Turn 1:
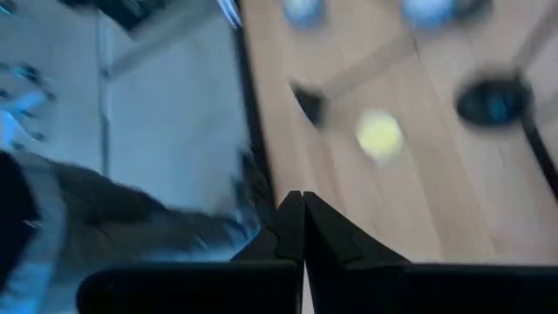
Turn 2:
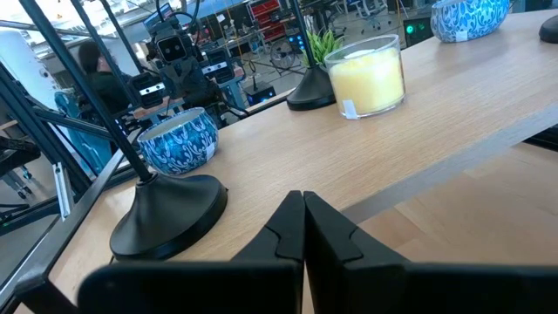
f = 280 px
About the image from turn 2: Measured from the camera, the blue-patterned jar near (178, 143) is 0.2 metres away.
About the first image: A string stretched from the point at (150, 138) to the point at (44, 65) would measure 1.8 metres.
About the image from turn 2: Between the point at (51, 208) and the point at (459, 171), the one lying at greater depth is the point at (51, 208).
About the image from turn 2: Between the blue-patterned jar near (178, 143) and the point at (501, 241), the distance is 0.3 metres.
